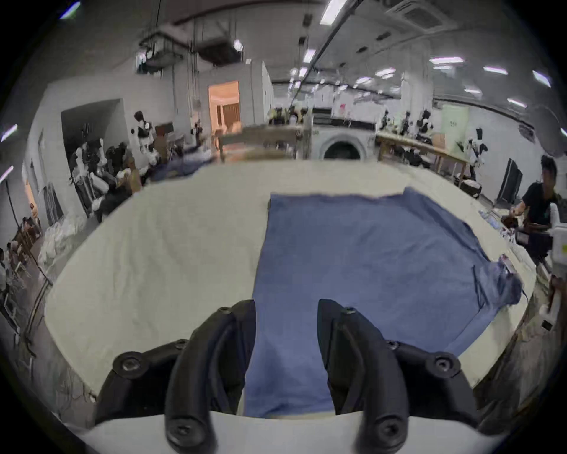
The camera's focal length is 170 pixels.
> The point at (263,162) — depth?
36.4 inches, roughly.
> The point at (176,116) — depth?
159.4 inches, roughly.
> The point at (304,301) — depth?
9.3 inches, roughly.
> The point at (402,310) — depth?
7.8 inches, roughly.
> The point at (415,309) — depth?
7.6 inches, roughly.
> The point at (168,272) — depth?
10.8 inches, roughly.
